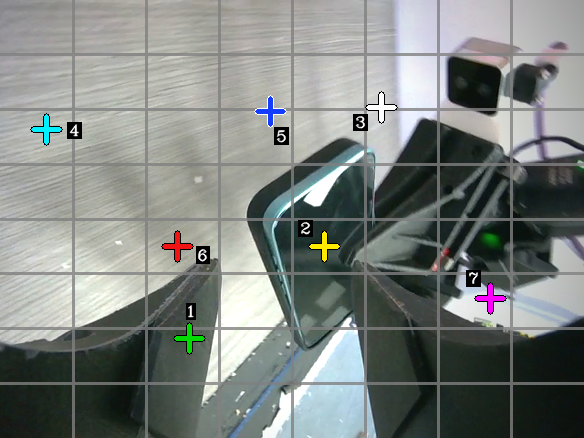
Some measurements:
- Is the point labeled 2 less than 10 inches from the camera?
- Yes.
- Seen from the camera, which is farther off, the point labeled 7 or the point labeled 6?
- The point labeled 7.
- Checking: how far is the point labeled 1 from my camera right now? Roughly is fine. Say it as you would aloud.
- Four inches.
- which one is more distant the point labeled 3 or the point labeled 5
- The point labeled 3.
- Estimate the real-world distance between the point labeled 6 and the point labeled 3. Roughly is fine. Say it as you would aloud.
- Eighteen inches.
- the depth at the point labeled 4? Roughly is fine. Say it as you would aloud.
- Eight inches.
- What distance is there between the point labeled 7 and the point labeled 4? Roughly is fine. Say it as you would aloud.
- Nineteen inches.
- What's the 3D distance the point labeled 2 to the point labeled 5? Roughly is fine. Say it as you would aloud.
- Eight inches.
